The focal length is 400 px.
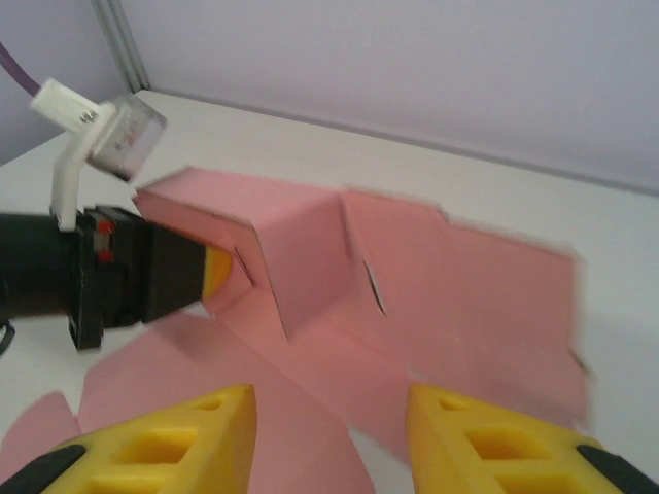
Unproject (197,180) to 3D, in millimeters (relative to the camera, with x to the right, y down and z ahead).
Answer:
(-73, -36, 218)

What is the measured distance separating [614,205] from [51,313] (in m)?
0.546

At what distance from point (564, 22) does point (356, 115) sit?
304 millimetres

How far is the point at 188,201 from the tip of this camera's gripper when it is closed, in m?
0.134

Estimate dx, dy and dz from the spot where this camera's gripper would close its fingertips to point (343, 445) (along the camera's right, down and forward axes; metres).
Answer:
(0.008, 0.108, 0.196)

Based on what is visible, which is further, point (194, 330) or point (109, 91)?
point (109, 91)

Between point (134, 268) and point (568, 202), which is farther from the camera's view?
point (568, 202)

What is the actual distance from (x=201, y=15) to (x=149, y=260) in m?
0.594

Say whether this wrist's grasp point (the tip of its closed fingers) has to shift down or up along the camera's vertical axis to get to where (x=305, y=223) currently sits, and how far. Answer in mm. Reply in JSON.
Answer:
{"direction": "up", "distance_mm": 45}

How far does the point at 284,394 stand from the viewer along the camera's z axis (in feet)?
1.039

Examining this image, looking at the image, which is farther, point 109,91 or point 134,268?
point 109,91

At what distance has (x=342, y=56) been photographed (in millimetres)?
592

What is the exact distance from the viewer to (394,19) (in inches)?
20.59

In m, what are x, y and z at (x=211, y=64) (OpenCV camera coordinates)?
(-0.216, -0.330, 0.722)

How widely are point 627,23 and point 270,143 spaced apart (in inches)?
17.76

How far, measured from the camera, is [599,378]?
0.317 meters

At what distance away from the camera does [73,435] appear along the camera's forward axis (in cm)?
30.4

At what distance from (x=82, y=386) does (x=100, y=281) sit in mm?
191

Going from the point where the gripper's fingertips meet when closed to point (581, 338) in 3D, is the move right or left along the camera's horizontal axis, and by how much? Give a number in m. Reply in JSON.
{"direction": "right", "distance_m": 0.215}

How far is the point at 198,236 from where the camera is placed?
0.254 m

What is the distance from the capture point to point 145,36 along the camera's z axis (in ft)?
2.474

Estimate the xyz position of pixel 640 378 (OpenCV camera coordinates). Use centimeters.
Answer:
(24.5, 10.4, 31.5)

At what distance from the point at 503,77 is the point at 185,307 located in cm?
47.6

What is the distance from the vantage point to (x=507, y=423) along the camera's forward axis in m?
0.071

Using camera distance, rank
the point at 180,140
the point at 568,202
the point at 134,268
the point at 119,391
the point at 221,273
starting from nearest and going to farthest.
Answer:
1. the point at 134,268
2. the point at 221,273
3. the point at 119,391
4. the point at 568,202
5. the point at 180,140

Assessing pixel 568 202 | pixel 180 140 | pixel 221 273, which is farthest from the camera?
pixel 180 140

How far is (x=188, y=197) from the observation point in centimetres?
19.7
